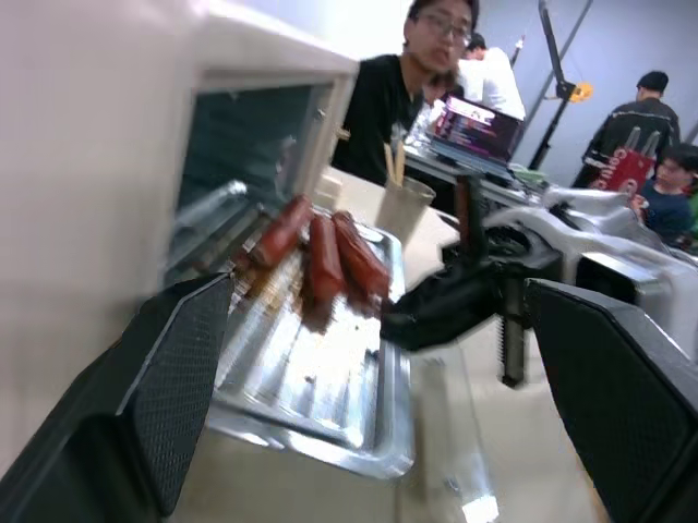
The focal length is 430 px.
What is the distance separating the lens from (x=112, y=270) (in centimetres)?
9.8

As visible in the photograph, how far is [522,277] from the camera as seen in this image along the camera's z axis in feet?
0.65

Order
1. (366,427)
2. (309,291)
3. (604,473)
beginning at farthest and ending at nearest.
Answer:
(309,291) > (366,427) > (604,473)

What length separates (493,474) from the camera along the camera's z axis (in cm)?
25.5

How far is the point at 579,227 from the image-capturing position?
222 mm

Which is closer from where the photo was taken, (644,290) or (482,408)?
(644,290)

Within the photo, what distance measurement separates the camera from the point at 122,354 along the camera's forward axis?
0.06m

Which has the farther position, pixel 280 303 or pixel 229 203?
pixel 229 203

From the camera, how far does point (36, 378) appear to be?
10.0 centimetres

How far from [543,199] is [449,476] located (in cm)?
17.1

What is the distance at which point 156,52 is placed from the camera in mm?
83

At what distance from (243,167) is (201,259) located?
146 millimetres

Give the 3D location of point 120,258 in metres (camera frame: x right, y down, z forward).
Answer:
(-0.052, -0.001, 0.098)

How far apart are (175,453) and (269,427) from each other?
9.5 centimetres

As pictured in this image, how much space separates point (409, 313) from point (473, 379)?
153 millimetres

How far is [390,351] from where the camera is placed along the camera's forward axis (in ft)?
0.69

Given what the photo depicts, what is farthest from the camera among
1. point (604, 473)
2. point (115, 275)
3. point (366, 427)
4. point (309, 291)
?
point (309, 291)

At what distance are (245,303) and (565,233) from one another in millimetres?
163

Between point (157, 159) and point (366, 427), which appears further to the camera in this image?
point (366, 427)

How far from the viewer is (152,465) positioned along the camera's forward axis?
6.2cm

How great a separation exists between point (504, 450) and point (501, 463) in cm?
1.2

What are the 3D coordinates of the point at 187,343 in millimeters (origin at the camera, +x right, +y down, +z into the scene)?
(-28, 14, 75)

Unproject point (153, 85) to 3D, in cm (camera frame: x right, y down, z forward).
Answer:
(-4.0, -3.6, 8.6)
